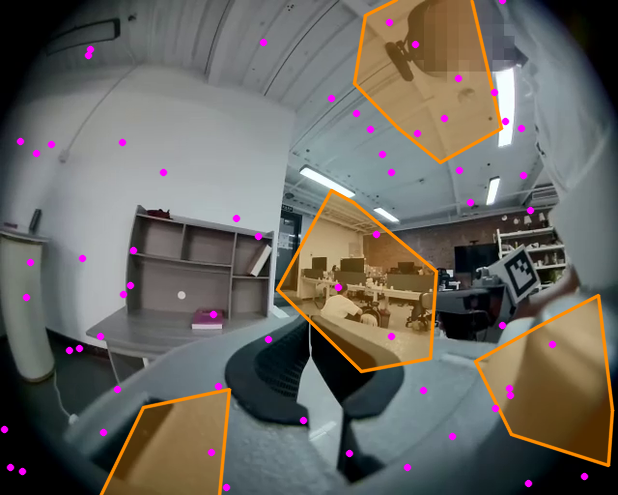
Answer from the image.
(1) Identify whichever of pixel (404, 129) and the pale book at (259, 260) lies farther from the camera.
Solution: pixel (404, 129)
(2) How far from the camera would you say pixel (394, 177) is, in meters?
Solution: 2.53
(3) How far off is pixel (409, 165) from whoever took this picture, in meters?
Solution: 2.11
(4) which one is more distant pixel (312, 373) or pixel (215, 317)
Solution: pixel (215, 317)
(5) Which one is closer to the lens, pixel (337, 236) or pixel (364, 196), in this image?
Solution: pixel (364, 196)
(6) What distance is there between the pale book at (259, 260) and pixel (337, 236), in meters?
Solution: 4.62
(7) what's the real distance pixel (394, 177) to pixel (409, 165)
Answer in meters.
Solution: 0.43
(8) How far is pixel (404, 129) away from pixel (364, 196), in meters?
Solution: 2.01
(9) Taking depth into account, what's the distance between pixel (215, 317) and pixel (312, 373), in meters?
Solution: 0.62
